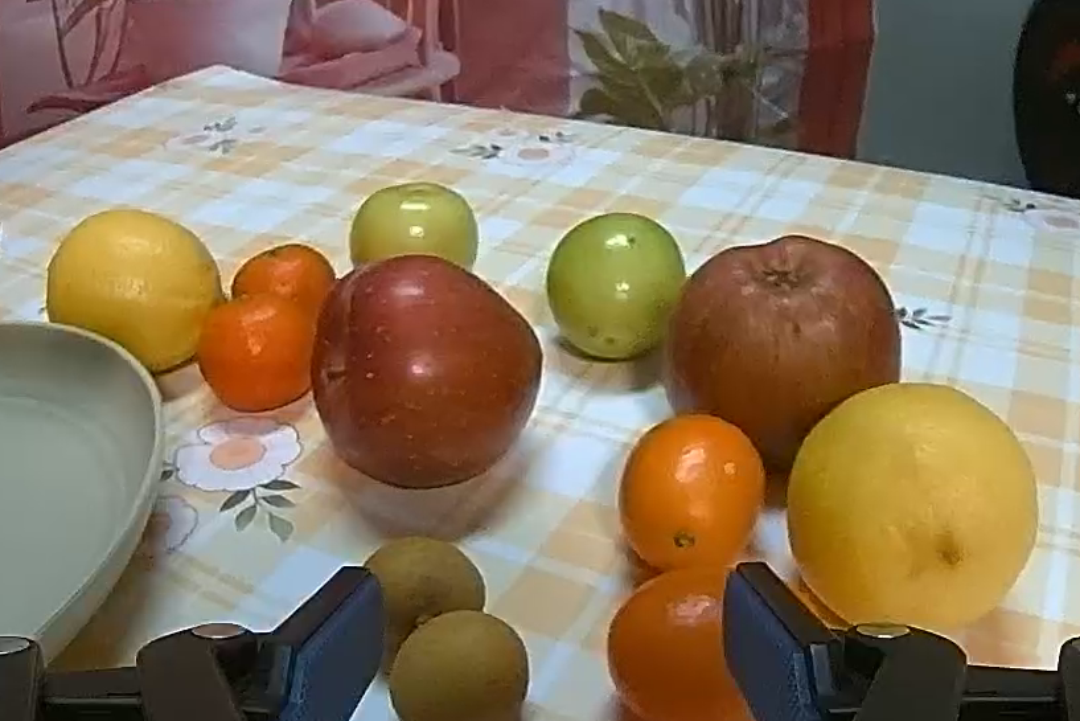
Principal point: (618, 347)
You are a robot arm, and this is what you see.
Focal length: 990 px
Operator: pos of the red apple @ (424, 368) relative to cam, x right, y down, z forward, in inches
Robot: (-1.2, 0.1, 9.4)
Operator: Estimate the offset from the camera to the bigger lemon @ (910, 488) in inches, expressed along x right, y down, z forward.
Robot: (2.8, 1.0, 7.3)
